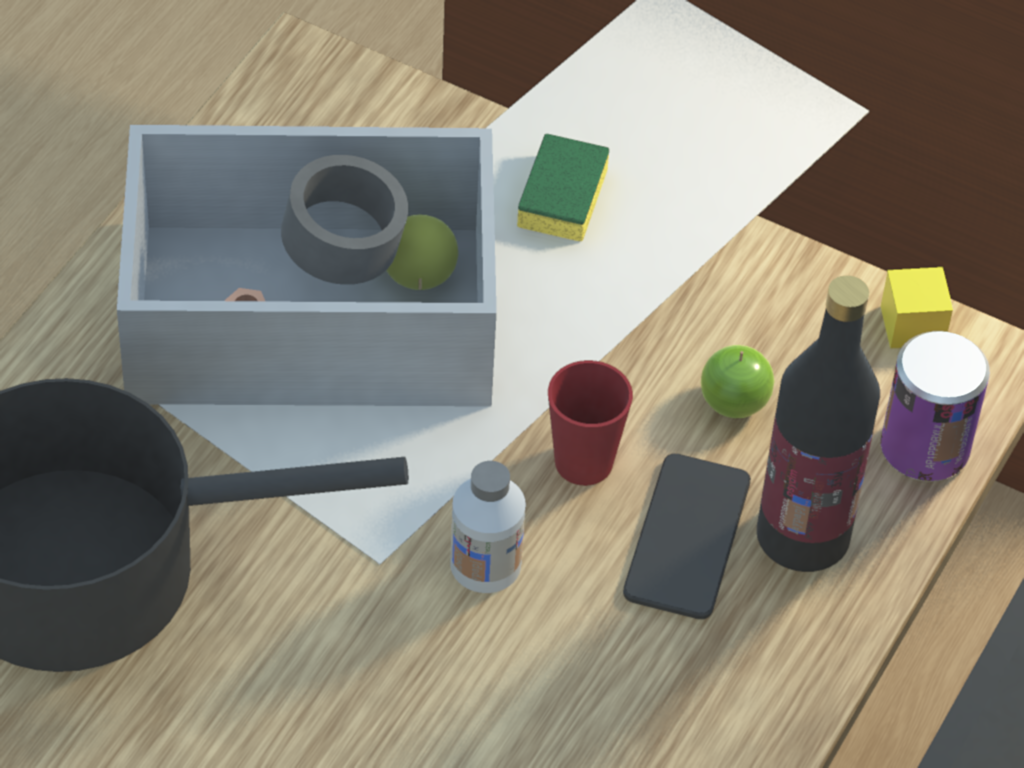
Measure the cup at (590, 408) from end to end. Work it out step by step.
Physical size: about 10.3 cm
Endpoints: (590, 360), (590, 484)
Apparent size = 484 - 360 = 124 px
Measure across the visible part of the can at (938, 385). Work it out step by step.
Physical size: about 12.5 cm
Endpoints: (919, 479), (950, 333)
Apparent size = sqrt((950 - 919)^2 + (479 - 333)^2) = 149 px
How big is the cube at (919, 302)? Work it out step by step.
Physical size: about 5.8 cm
Endpoints: (882, 311), (949, 296)
Apparent size = sqrt((949 - 882)^2 + (311 - 296)^2) = 69 px
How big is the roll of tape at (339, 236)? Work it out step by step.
Physical size: about 10.9 cm
Endpoints: (328, 281), (360, 157)
Apparent size = sqrt((360 - 328)^2 + (281 - 157)^2) = 128 px
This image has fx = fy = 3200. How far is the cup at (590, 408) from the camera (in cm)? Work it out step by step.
Depth = focal length * physical size / apparent size = 3200 * 10.3 / 124 = 265.8 cm
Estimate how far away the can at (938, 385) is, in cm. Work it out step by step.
Depth = focal length * physical size / apparent size = 3200 * 12.5 / 149 = 268.5 cm
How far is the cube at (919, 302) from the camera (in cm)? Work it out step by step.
Depth = focal length * physical size / apparent size = 3200 * 5.8 / 69 = 269.0 cm
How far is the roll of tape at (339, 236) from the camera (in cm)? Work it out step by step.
Depth = focal length * physical size / apparent size = 3200 * 10.9 / 128 = 272.5 cm
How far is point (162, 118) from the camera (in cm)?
367.4
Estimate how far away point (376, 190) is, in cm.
264.3
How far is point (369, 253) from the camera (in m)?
2.593
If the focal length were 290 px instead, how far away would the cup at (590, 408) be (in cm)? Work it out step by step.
Depth = focal length * physical size / apparent size = 290 * 10.3 / 124 = 24.1 cm
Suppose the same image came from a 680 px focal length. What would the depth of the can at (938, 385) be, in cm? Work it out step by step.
Depth = focal length * physical size / apparent size = 680 * 12.5 / 149 = 57.0 cm
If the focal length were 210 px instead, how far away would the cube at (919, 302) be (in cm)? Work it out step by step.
Depth = focal length * physical size / apparent size = 210 * 5.8 / 69 = 17.7 cm
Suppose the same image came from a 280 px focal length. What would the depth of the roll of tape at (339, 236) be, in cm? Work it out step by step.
Depth = focal length * physical size / apparent size = 280 * 10.9 / 128 = 23.8 cm
